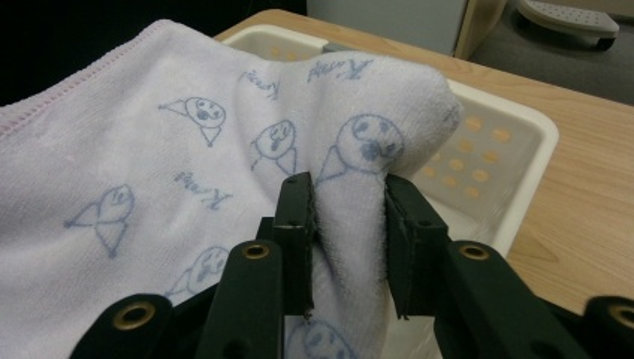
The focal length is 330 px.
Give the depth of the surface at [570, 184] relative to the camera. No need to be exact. The range from the camera to the surface at [570, 184] is 9 in.
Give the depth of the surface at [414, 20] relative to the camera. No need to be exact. The range from the camera to the surface at [414, 20] is 49 in.
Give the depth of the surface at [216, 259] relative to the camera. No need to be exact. The range from the camera to the surface at [216, 259] is 4 in.
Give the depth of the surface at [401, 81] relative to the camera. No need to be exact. The range from the camera to the surface at [401, 81] is 4 in.
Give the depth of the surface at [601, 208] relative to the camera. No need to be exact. The range from the camera to the surface at [601, 208] is 9 in.
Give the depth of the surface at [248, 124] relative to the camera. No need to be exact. The range from the camera to the surface at [248, 124] is 5 in.
